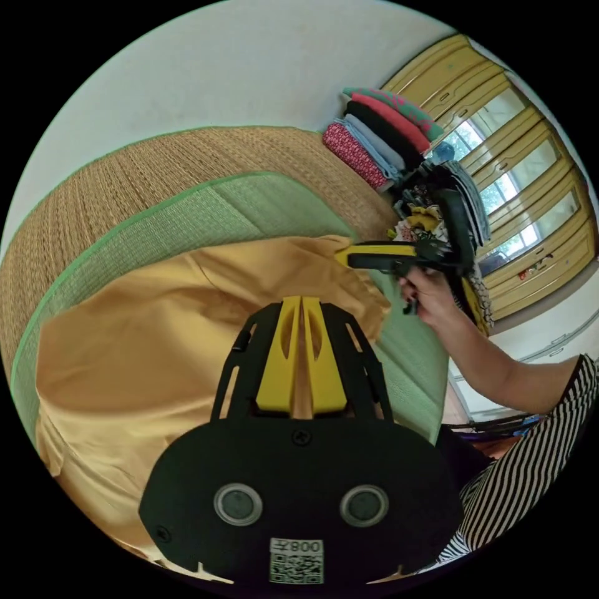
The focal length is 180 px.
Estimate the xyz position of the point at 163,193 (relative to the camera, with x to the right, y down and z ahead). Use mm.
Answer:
(-267, -214, 230)

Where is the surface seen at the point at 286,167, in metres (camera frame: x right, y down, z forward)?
(-0.052, -0.424, 0.444)

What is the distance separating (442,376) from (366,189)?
2.686 ft

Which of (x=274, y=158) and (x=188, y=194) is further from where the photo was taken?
(x=274, y=158)

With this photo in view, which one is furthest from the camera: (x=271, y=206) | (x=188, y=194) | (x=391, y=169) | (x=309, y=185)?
(x=391, y=169)

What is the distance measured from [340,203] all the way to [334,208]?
0.060 meters

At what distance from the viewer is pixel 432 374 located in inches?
16.77

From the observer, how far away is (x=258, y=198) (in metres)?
0.334

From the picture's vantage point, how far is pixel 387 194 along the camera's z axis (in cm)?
78.9

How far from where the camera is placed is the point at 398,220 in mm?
734

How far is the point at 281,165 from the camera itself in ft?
1.433

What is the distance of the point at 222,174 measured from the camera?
0.314 meters

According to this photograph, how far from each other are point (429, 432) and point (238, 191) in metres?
0.791

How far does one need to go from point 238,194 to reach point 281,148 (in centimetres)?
37.4

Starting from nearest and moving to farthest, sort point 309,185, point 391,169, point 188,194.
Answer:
point 188,194 < point 309,185 < point 391,169

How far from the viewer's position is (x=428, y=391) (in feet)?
1.273

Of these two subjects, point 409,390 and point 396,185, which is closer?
point 409,390

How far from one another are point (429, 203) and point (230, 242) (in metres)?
0.912

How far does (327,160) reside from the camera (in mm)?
610

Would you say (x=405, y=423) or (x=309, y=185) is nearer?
(x=405, y=423)

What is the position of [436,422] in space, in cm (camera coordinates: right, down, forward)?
(41.0, 35.9, 37.2)

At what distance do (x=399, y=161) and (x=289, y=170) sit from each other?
597 millimetres

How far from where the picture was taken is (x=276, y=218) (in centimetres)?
33.7
